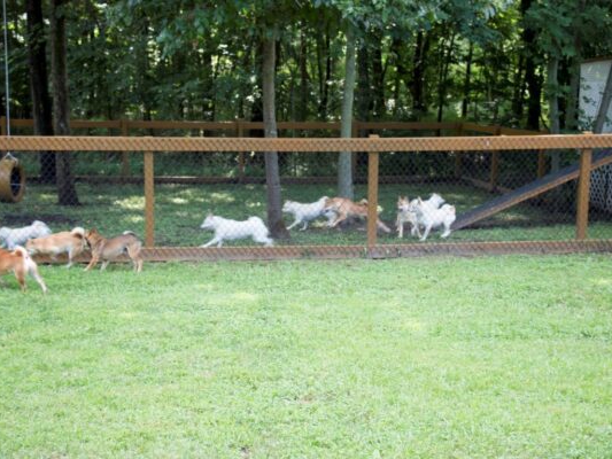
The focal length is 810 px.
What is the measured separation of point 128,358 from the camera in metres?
5.41

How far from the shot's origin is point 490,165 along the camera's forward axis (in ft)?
49.9

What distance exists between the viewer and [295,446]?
4125 millimetres

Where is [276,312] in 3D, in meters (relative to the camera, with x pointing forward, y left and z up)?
(6.60, 0.24, -0.68)

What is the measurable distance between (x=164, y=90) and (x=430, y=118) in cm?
745

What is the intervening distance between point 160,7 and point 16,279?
3.45m

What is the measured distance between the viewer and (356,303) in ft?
22.7

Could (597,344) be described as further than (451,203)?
No

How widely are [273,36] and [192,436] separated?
18.2ft

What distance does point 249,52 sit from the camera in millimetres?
19310

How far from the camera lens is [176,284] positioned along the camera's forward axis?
7603 millimetres

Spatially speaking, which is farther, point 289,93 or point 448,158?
point 289,93

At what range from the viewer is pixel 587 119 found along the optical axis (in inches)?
523

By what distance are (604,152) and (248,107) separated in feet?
39.1

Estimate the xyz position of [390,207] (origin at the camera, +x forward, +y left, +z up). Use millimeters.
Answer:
(12847, -1349, 355)

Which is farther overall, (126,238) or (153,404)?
(126,238)

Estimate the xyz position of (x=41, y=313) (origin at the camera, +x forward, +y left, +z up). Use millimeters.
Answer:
(6480, 2116, -676)

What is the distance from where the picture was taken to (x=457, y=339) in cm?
594

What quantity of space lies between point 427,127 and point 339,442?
533 inches

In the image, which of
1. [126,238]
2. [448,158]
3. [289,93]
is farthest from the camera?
[289,93]

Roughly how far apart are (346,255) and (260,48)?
10473mm

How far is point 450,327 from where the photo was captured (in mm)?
6225

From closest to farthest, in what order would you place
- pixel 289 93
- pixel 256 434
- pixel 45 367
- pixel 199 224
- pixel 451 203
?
pixel 256 434 → pixel 45 367 → pixel 199 224 → pixel 451 203 → pixel 289 93
